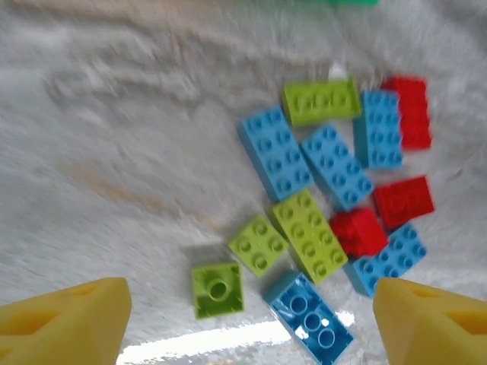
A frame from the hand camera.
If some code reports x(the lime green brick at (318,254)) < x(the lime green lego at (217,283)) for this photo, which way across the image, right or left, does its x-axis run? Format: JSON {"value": "left"}
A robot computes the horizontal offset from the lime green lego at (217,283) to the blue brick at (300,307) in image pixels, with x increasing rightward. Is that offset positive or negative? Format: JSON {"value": "positive"}
